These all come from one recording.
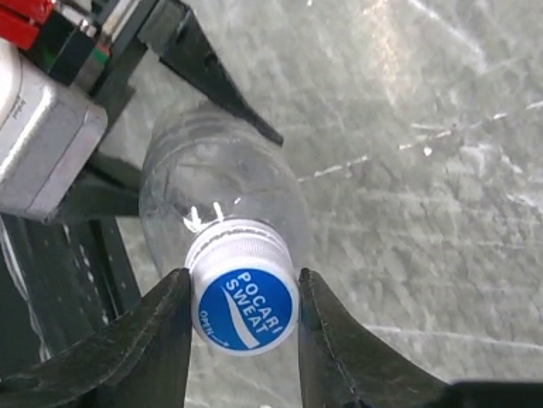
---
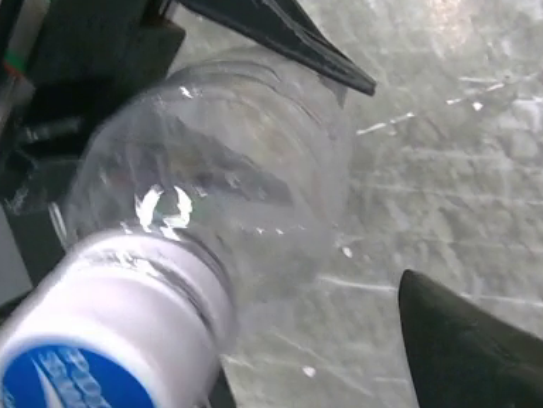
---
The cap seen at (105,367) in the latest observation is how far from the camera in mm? Roughly 76 mm
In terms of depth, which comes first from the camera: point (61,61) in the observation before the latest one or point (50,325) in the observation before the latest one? Point (61,61) in the observation before the latest one
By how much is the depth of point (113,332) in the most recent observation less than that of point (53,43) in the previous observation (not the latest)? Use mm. 78 mm
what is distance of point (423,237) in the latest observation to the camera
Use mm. Roughly 420 mm
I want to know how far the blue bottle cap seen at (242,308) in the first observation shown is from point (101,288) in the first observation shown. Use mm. Roughly 359 mm
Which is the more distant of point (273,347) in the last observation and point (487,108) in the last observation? Point (273,347) in the last observation
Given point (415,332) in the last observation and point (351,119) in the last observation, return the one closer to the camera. Point (415,332) in the last observation
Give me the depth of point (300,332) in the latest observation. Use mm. Roughly 454 mm
